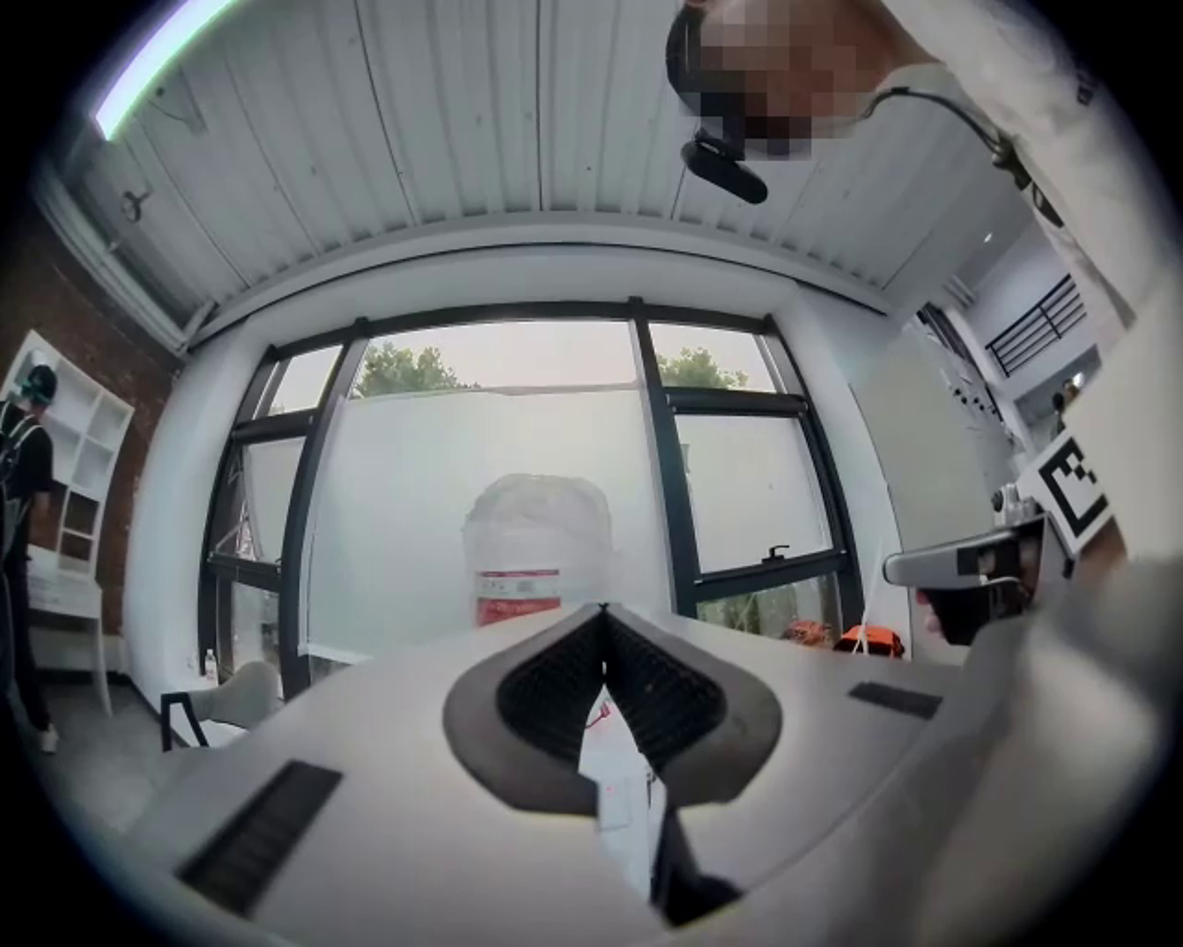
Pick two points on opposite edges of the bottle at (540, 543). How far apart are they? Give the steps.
Real span: about 25.3 cm
Opposite edges: (464, 553), (610, 534)
Span in the image = sqrt((610 - 464)^2 + (553 - 534)^2) = 147 px
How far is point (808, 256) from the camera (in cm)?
130.2
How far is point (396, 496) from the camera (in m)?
1.038
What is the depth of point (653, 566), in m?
1.027
